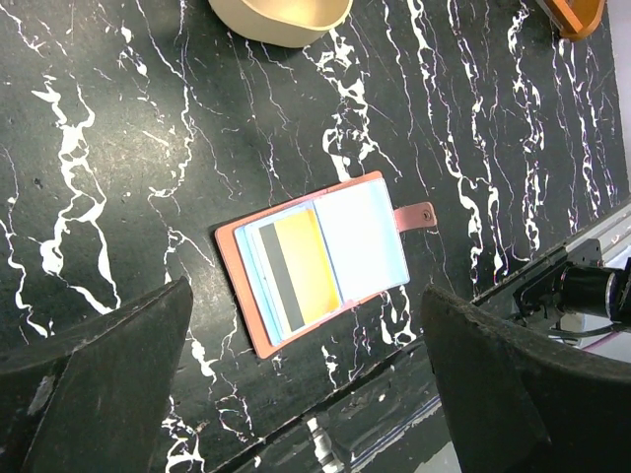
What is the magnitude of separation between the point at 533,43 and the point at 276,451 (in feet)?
1.744

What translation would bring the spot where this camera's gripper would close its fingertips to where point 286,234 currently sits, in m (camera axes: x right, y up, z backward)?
(-0.015, 0.023, -0.145)

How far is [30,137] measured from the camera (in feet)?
0.724

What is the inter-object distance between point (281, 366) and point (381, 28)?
30.7cm

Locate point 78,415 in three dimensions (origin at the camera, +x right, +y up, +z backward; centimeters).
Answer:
(-4.7, -3.6, -7.7)

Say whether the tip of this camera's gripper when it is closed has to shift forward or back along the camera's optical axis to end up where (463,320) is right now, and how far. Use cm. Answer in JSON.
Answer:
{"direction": "back", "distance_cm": 4.4}

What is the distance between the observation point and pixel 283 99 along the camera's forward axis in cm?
30.0

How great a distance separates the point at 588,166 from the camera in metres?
0.541

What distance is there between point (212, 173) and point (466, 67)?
302 mm

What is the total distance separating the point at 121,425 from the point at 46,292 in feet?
0.566

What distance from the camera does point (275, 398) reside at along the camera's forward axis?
306 mm

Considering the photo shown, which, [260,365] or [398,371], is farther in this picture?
[398,371]

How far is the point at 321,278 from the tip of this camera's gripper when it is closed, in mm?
164

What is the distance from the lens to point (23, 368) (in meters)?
0.066

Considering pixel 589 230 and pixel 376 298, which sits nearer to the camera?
pixel 376 298

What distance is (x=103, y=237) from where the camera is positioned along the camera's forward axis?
241 mm

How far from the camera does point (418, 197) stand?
1.236 ft

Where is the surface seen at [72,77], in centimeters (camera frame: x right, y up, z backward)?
(-14.2, 9.8, -23.0)

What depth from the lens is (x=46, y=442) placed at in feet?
0.226

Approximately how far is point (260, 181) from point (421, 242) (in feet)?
0.582

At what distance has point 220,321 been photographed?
282mm

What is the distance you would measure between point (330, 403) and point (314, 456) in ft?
0.151

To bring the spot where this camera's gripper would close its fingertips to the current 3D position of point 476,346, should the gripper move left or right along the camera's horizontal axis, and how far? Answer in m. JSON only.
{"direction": "right", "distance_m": 0.044}

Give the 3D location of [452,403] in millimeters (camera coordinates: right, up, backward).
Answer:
(43, -49, -114)

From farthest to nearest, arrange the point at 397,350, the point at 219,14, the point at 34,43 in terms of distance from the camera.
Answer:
1. the point at 397,350
2. the point at 219,14
3. the point at 34,43

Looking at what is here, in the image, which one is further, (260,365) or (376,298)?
(376,298)

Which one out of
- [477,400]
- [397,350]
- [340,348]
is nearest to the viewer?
[477,400]
